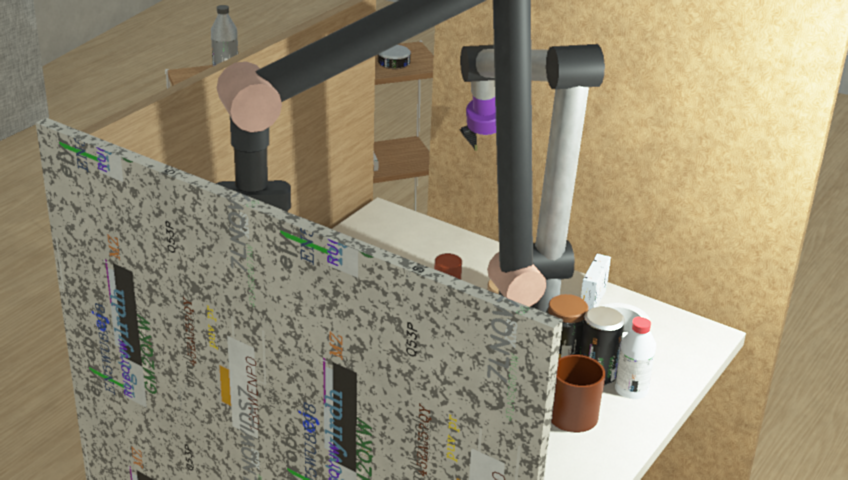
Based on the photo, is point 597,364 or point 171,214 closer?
point 171,214

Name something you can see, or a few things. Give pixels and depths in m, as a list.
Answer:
- can (603, 338): 2.056 m
- bottle (636, 360): 2.043 m

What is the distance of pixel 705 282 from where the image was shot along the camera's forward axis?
2.52 meters

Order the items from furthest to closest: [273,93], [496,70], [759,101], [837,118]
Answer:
[837,118] > [759,101] > [496,70] > [273,93]

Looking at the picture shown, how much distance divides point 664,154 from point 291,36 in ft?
2.48

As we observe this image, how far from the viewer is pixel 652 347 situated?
204.2cm

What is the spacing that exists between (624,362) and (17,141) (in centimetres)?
323.3

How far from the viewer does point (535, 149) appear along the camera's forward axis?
2.61m

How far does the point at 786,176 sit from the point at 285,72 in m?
1.07

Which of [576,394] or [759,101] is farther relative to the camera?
[759,101]

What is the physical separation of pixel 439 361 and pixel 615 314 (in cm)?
63.1

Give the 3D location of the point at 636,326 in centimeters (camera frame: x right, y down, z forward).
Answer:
(34.1, 13.9, 202.7)

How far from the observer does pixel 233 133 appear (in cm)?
170.6

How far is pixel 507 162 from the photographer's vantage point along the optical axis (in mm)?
1894

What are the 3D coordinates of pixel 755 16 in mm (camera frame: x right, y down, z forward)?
(583, -393, 2218)

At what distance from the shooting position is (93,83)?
201.09 inches

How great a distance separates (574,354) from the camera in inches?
83.91

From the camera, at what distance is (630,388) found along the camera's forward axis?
207.4 centimetres
